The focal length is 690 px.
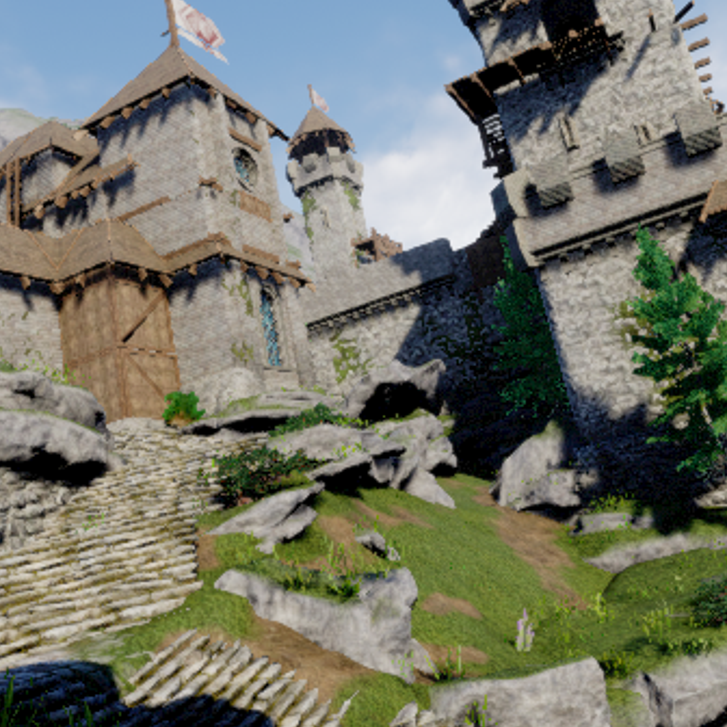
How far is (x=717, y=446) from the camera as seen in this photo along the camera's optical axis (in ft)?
66.8

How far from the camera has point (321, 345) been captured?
48789 millimetres

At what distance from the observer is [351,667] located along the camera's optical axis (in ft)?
40.5

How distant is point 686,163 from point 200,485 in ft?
67.9

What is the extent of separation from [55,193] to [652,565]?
32487 millimetres

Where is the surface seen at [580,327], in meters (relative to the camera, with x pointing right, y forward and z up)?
(8.88, 26.90, 1.47)

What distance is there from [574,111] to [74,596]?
3010cm

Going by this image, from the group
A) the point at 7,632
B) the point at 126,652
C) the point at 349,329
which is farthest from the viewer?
the point at 349,329

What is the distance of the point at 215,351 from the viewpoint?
104 ft

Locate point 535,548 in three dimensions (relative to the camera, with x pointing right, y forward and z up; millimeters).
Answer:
(5776, 22589, -6036)

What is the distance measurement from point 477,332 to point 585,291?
16.3 m

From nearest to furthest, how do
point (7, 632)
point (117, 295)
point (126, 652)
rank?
point (126, 652), point (7, 632), point (117, 295)

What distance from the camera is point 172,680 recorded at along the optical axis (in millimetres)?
11111

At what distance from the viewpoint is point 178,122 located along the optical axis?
3403 centimetres

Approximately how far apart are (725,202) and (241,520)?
65.1ft

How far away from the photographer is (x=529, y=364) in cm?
3620

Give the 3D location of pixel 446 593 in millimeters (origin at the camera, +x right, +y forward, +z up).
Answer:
(2107, 16783, -5431)

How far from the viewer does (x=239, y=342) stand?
31609 millimetres

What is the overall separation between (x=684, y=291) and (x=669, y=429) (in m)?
4.90

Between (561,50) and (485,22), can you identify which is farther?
(485,22)

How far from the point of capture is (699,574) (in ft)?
59.2

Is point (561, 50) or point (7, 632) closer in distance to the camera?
point (7, 632)

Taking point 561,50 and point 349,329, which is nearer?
point 561,50
